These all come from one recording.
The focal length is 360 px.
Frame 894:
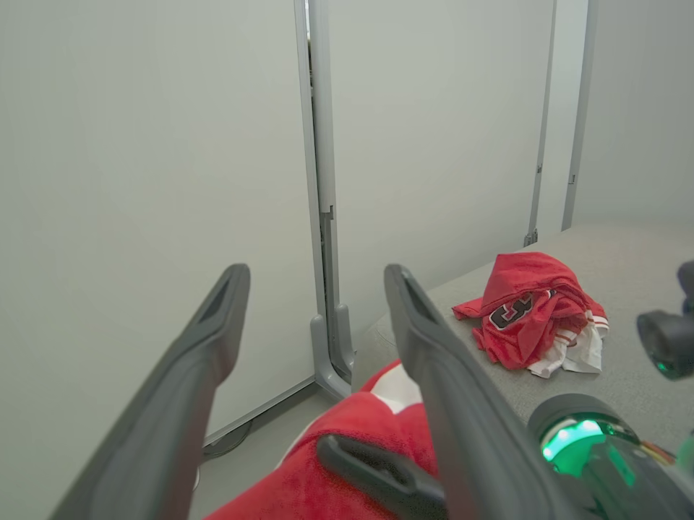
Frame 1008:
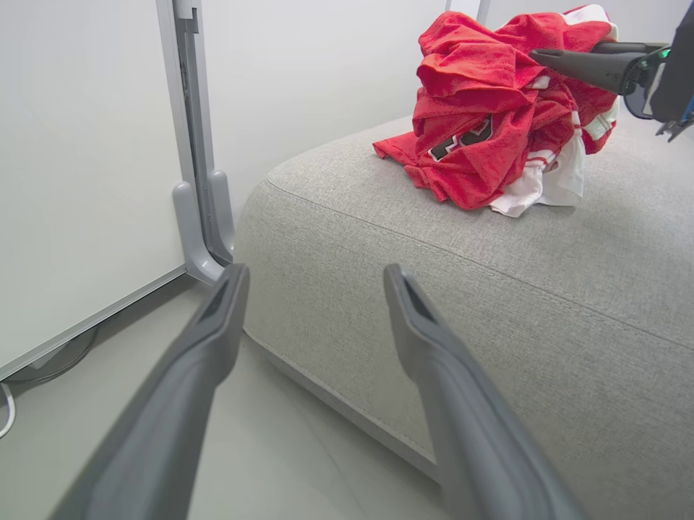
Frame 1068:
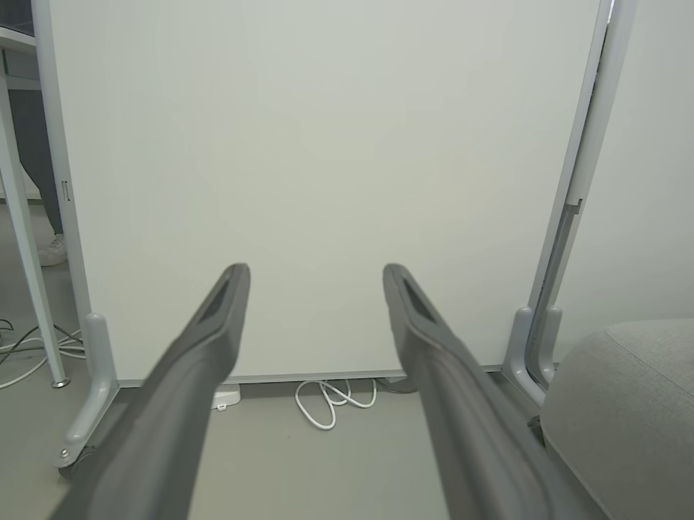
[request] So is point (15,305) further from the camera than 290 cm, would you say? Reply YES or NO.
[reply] NO
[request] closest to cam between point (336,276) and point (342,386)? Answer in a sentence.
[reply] Measured from the camera, the closer of point (336,276) and point (342,386) is point (336,276).
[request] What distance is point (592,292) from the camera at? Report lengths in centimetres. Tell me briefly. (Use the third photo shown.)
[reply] Point (592,292) has a depth from the camera of 89.5 cm.
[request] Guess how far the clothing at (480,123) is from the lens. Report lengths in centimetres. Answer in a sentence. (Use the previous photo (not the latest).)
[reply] The estimated depth of the clothing at (480,123) from the camera is 31.0 cm.
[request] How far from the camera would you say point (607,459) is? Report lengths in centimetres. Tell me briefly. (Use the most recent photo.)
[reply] The z-distance from the camera to point (607,459) is 52.7 cm.
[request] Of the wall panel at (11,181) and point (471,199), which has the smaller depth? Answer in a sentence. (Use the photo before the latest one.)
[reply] Comparing the wall panel at (11,181) and point (471,199), the smaller distance from the camera belongs to point (471,199).
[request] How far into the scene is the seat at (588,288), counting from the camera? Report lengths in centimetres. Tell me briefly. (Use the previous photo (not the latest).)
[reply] The camera depth at the seat at (588,288) is 26.4 cm.
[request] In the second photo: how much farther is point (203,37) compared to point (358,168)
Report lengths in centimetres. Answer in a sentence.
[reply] The depth of point (203,37) exceeds that of point (358,168) by 13.8 cm.
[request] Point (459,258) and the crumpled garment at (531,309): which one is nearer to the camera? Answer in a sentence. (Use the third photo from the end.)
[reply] In the depth comparison of point (459,258) and the crumpled garment at (531,309), the closer one is the crumpled garment at (531,309).
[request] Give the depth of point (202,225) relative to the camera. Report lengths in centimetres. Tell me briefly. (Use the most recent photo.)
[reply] Looking through the camera, point (202,225) is about 67.4 cm away.
